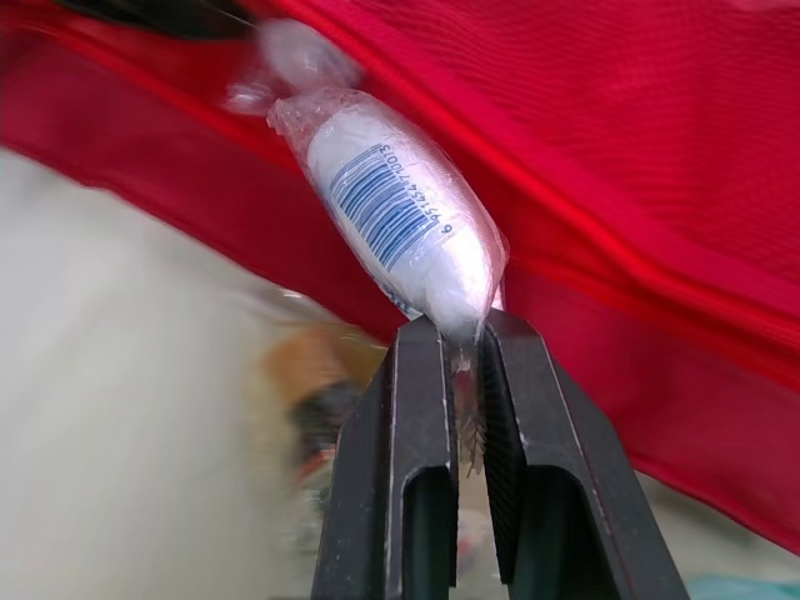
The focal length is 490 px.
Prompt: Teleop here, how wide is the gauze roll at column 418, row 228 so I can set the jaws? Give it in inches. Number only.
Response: 1.1

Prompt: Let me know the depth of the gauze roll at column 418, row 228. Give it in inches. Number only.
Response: 3.7

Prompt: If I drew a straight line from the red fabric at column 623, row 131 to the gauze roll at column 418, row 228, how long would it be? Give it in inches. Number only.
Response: 2.8

